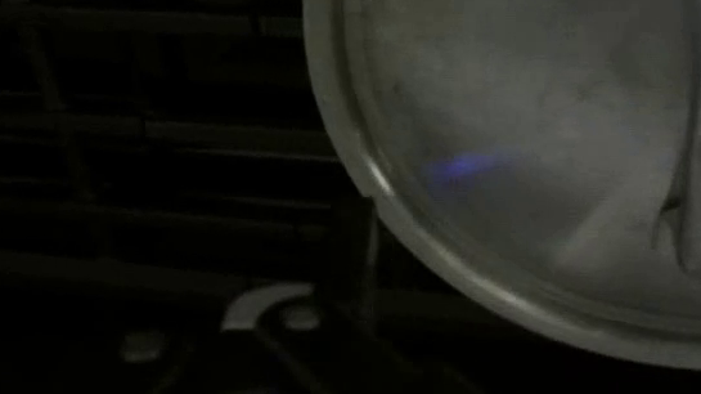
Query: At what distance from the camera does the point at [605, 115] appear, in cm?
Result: About 24.3 centimetres
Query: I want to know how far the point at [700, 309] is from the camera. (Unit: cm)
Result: About 27.9 centimetres
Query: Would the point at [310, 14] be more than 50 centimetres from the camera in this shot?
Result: No
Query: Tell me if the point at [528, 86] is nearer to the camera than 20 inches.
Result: Yes
